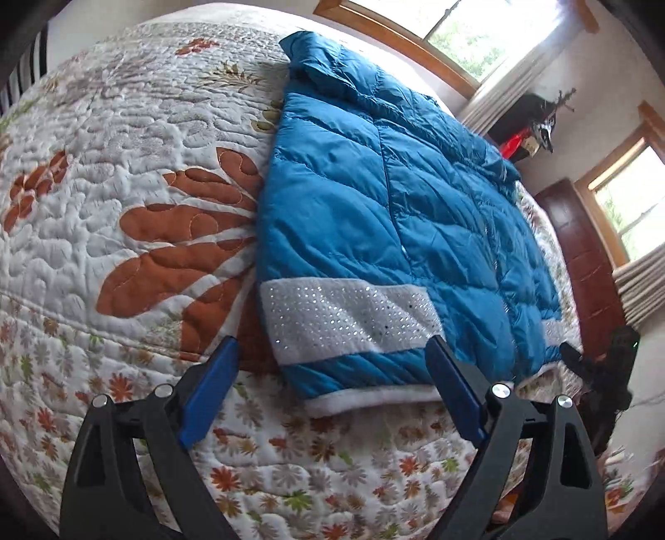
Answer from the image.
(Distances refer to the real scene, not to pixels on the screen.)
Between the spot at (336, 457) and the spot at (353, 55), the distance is 43.1 centimeters.
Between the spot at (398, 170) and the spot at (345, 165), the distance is 6.4 centimeters.
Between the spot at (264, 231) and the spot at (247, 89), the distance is 20.7 centimeters.
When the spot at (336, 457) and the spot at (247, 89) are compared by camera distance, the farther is the spot at (247, 89).
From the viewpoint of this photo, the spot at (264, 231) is 12.8 centimeters away.
